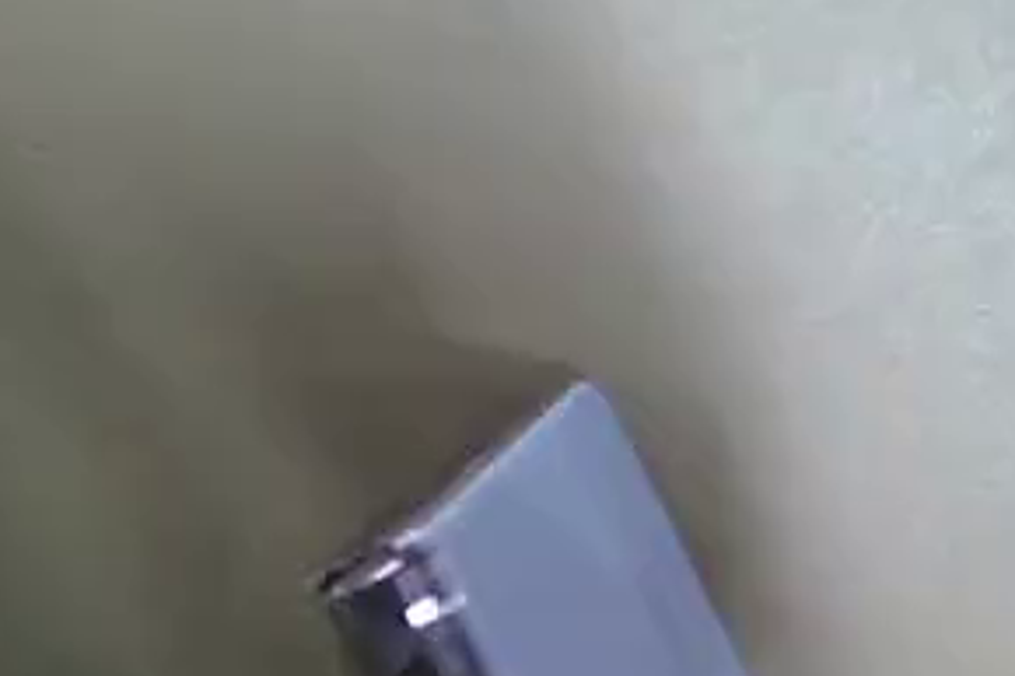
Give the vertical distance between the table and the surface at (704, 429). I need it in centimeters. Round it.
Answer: Its height is 0 cm.
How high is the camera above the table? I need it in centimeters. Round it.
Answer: It's 22 cm up.
